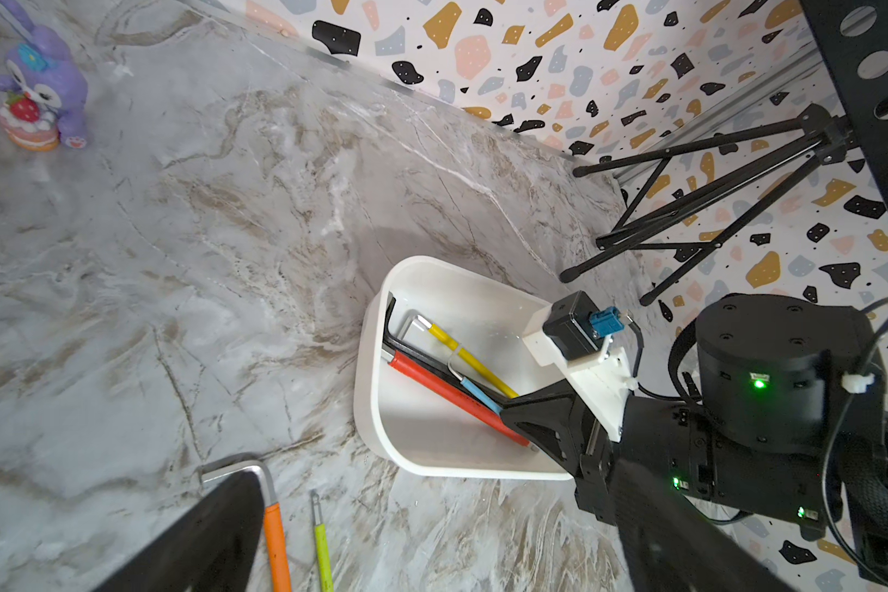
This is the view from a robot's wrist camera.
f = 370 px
Operator: how to center the jaws on the purple bunny toy seen at 46,86? left or right, up or down, how much
(Unit: inches)
Robot: Left by 9.1 inches and up by 3.4 inches
Operator: Forward gap along the approach axis between gripper tips and the purple bunny toy seen at 46,86? (Unit: inches)
Robot: 7.1 inches
